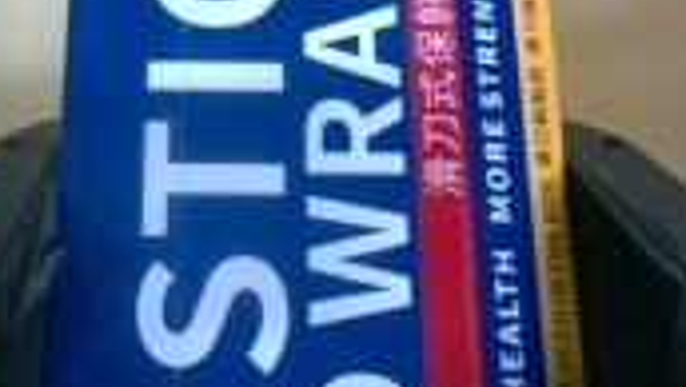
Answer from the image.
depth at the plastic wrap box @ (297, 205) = 3 inches.
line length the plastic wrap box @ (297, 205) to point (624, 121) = 4 inches.
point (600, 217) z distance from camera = 3 inches.
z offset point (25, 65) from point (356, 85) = 5 inches.
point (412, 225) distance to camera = 3 inches.
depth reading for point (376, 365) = 3 inches.
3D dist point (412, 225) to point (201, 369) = 1 inch.
